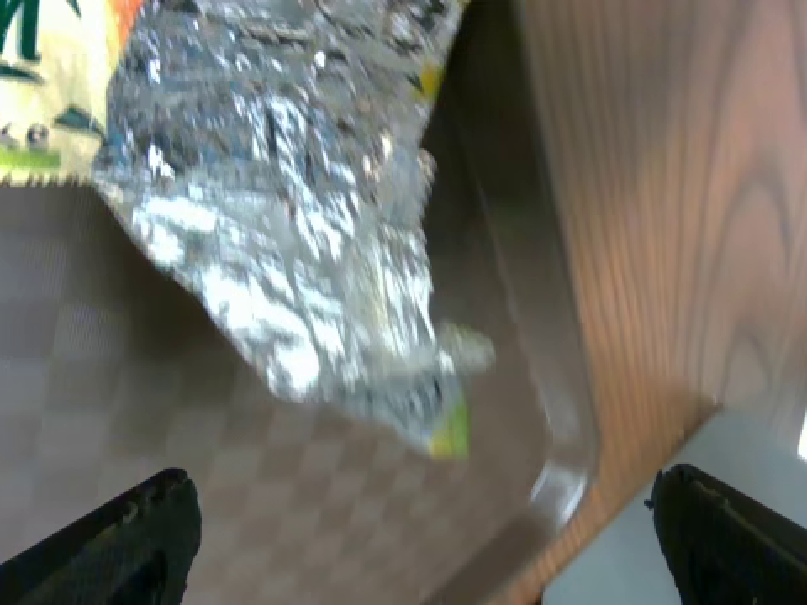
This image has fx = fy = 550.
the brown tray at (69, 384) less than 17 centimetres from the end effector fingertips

yes

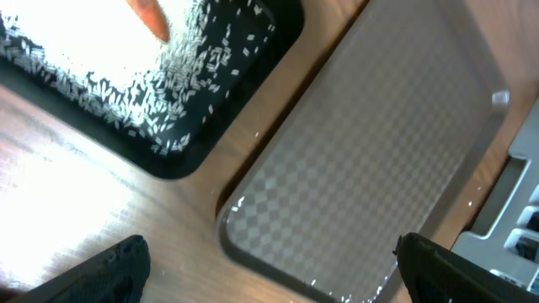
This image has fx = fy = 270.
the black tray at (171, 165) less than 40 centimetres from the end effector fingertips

yes

